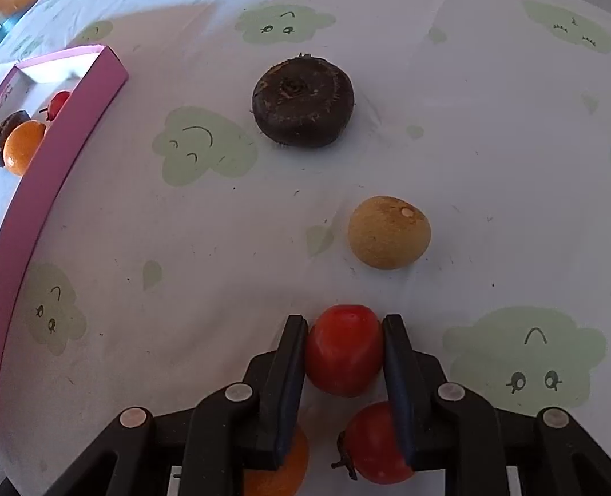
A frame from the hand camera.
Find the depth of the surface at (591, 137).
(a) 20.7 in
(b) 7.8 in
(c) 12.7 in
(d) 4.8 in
(d) 4.8 in
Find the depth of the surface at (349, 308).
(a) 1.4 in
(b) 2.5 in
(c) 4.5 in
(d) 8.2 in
(c) 4.5 in
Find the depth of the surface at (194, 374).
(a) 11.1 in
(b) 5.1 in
(b) 5.1 in
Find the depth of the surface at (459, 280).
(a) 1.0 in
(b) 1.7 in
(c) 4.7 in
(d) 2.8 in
(c) 4.7 in
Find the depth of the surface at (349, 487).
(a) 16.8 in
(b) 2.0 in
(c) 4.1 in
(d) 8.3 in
(c) 4.1 in
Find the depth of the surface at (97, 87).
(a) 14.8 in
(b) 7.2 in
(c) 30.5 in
(b) 7.2 in
